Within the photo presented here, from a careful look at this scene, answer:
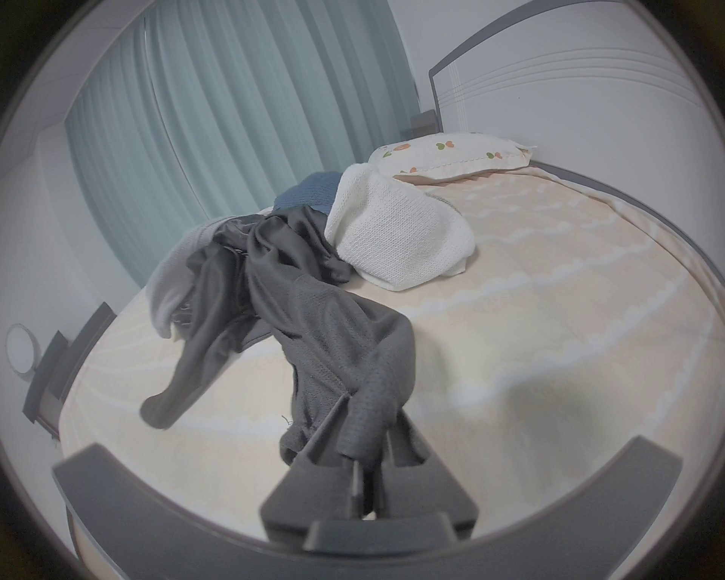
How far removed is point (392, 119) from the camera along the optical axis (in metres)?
1.04

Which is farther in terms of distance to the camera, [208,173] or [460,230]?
[208,173]

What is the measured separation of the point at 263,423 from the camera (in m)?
0.12

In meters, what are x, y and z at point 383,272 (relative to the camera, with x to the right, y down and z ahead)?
(0.020, -0.016, 0.179)

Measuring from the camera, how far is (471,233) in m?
0.18

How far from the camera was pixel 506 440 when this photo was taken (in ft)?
0.24

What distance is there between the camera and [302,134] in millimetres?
1020

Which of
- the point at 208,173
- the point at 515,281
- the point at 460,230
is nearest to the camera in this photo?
the point at 515,281

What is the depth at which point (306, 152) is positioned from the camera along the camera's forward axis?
3.591 ft

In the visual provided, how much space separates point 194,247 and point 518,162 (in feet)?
2.28

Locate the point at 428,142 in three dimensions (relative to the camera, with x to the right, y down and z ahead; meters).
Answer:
(0.171, -0.381, 0.418)

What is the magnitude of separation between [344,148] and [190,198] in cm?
124.9

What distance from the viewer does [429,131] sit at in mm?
869

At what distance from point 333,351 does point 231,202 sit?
5.339 ft

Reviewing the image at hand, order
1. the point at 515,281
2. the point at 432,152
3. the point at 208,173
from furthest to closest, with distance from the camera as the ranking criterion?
the point at 208,173 → the point at 432,152 → the point at 515,281

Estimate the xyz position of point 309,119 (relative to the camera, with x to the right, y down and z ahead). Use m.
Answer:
(-0.333, -1.072, 0.966)

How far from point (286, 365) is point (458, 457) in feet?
0.47

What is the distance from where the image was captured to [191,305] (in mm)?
227

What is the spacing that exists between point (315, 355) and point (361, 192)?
133 mm

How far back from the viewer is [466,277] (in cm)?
17.2

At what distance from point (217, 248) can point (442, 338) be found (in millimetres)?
266

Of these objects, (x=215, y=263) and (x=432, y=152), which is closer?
(x=215, y=263)

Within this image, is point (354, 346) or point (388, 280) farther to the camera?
point (388, 280)
